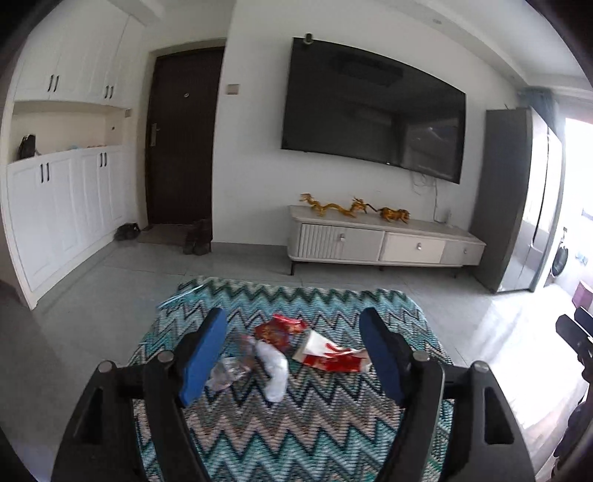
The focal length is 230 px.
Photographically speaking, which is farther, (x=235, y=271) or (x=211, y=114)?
(x=211, y=114)

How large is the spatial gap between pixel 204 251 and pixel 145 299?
65.6cm

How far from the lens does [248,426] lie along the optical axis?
23.2cm

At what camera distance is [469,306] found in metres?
1.285

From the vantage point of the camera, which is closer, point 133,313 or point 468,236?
point 133,313

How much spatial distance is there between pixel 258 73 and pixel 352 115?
0.737 meters

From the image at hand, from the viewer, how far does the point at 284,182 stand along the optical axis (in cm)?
156.7

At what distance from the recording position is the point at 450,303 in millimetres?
1325

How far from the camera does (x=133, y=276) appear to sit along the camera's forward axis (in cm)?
131.6

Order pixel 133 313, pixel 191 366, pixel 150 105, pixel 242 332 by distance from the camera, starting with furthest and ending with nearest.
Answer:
pixel 150 105, pixel 133 313, pixel 242 332, pixel 191 366

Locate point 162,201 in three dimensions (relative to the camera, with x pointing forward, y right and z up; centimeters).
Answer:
(216.0, -143.5, 53.2)

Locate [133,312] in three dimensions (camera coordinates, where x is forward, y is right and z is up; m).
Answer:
(1.018, -0.902, -0.350)

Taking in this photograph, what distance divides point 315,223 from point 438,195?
121.6cm

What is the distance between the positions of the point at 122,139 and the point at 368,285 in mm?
2615

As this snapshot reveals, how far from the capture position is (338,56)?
115.1cm

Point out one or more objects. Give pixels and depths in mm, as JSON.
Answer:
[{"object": "dark door", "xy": [181, 144], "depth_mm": 1934}, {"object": "red wrapper", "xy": [280, 330], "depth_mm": 378}, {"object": "white TV cabinet", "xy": [385, 246], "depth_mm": 1508}, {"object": "zigzag blue cloth", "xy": [296, 426], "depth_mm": 240}, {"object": "large TV", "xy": [370, 111], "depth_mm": 1341}]

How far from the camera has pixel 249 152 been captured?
1478mm

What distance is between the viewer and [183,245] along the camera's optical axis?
1828mm
